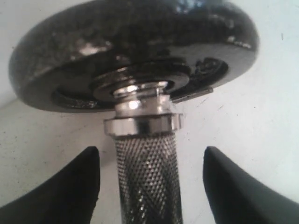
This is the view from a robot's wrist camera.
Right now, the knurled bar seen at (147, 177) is 4 cm from the gripper tips.
